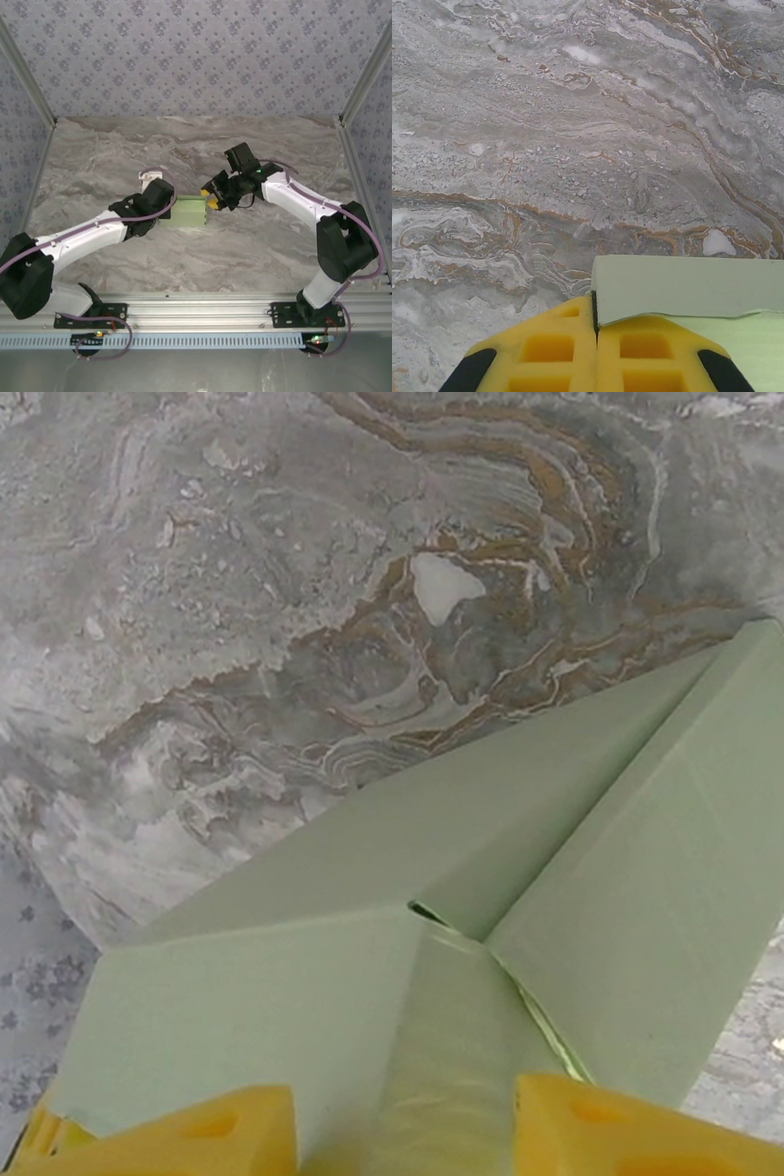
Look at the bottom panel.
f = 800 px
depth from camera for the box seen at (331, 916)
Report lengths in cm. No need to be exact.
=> approximately 11 cm
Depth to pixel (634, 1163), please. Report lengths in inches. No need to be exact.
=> approximately 3 in
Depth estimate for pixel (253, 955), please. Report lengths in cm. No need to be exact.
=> approximately 13 cm
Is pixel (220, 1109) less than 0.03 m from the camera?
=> no
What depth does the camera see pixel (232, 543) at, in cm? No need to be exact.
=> approximately 24 cm
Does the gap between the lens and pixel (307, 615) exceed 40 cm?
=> no
